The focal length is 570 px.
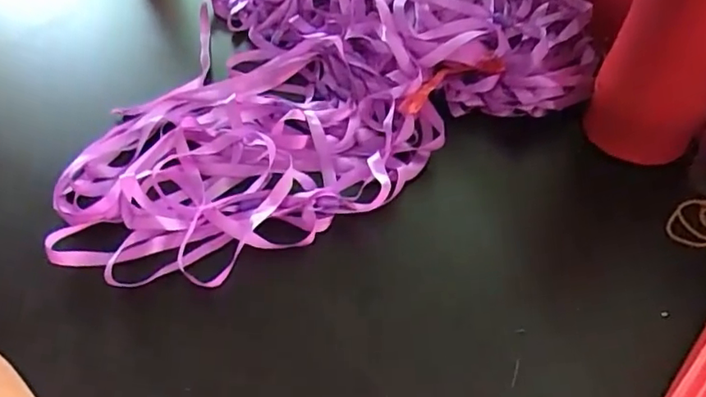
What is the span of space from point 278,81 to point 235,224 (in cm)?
17.3

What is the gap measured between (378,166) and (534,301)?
15.1 cm

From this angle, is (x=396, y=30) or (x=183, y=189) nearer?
(x=183, y=189)

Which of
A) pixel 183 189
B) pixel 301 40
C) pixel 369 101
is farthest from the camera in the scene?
pixel 301 40

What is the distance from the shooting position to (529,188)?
47.6 cm

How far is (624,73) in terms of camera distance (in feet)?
1.307

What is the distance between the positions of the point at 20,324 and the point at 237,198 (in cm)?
16.2

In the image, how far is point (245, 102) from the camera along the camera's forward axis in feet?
1.523

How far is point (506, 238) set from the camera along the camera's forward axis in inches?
17.86

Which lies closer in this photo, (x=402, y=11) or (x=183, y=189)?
(x=183, y=189)

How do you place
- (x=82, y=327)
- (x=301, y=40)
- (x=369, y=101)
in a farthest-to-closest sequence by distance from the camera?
(x=301, y=40), (x=369, y=101), (x=82, y=327)

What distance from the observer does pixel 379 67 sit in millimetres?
466

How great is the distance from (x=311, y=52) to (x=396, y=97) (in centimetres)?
9.8

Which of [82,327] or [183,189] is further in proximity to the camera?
[183,189]

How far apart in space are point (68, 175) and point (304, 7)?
264 mm

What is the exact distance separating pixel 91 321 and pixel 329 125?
8.70 inches

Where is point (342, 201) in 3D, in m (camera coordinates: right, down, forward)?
(-0.008, 0.001, 0.392)

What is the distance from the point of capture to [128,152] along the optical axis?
435 mm

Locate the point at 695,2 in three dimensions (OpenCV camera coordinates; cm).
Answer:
(20.0, -11.6, 34.9)

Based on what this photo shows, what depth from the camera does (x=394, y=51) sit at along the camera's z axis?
46.1cm

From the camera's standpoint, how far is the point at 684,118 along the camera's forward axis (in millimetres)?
412

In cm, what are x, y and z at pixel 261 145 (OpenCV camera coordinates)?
(-7.1, -4.1, 43.0)

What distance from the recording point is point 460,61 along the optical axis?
45.3 cm
